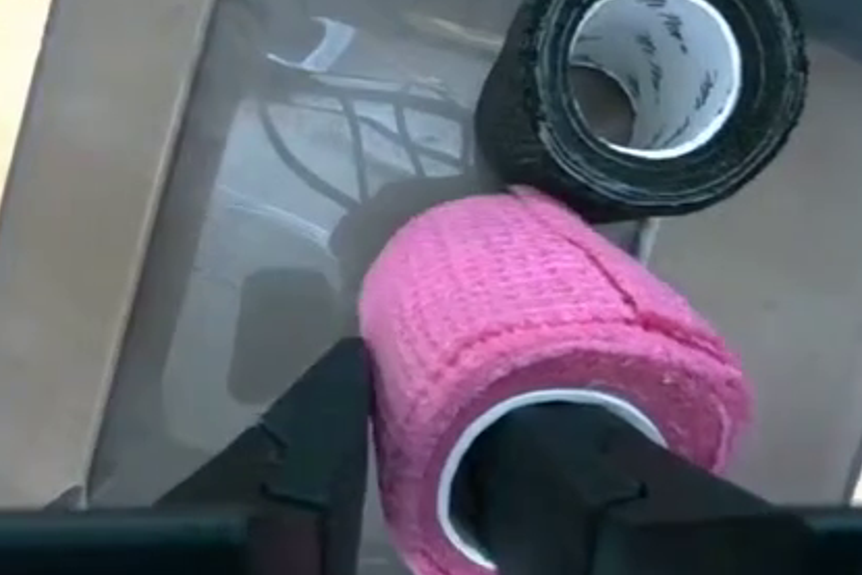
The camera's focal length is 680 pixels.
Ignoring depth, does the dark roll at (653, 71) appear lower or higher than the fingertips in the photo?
Higher.
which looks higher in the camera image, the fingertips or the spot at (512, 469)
The fingertips.
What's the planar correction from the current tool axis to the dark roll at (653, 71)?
4.9 cm right and 4.3 cm up.
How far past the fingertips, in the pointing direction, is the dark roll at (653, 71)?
4.4 cm.
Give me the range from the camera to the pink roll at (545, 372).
7.9 cm.
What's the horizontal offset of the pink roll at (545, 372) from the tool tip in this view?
1.2 cm right.
